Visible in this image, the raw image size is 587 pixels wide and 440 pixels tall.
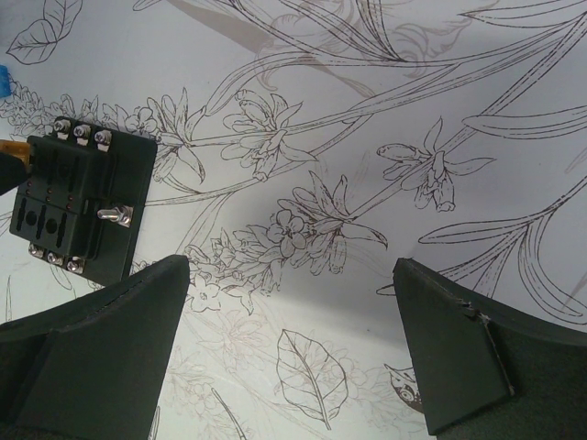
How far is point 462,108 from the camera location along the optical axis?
15.1 centimetres

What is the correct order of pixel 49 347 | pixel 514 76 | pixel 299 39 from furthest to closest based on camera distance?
pixel 299 39 → pixel 514 76 → pixel 49 347

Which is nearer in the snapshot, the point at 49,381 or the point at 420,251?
the point at 49,381

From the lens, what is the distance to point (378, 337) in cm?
16.3

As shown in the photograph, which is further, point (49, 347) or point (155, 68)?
point (155, 68)

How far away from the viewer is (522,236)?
145mm

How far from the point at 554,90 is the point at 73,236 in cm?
23.3

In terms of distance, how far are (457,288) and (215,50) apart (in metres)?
0.159

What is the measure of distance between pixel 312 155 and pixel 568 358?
0.422ft

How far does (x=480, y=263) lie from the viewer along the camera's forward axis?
0.492 ft

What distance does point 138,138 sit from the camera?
7.60 inches

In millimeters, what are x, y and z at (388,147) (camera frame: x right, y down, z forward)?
(41, -33, 160)

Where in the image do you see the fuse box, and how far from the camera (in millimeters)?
(85, 206), 189 millimeters

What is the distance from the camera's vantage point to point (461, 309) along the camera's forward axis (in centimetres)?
9.4

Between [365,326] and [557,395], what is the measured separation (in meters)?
0.105

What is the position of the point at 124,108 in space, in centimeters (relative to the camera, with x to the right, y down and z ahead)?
(-9.6, -6.4, 20.0)

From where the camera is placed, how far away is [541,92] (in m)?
0.142

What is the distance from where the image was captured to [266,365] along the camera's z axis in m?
0.179
